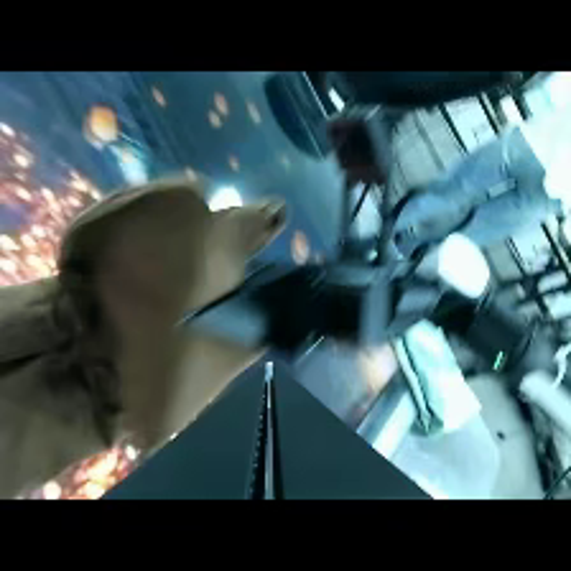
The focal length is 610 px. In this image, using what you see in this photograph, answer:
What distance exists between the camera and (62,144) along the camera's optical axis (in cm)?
65.0

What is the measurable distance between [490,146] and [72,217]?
1.787m

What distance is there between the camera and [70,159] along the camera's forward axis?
25.62 inches

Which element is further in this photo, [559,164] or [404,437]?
[559,164]

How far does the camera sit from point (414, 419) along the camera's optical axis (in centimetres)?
101.4

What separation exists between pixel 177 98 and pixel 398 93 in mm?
942

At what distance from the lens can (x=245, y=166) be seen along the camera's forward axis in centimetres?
90.3

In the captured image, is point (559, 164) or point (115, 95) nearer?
point (115, 95)

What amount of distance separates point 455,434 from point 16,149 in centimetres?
87.5

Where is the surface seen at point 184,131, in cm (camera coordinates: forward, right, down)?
(82.2, -10.9, -22.0)

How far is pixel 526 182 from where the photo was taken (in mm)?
2003

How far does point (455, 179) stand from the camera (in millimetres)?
2167

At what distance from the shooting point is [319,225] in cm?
100.0

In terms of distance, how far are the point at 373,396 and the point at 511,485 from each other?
2.182 m

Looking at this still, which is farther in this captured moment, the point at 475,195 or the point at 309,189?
the point at 475,195

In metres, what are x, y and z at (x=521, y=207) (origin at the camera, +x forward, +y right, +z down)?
(2.028, 0.846, -0.290)

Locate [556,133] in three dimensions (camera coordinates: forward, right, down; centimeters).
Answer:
(197.6, 93.9, -52.1)

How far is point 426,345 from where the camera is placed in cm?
106.5

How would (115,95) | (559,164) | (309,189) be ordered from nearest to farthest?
(115,95) → (309,189) → (559,164)

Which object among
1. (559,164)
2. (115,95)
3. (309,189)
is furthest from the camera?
(559,164)

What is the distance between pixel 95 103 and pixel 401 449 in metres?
0.663

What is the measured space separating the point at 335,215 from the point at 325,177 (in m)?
0.075

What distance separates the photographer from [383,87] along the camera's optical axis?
1.583 meters
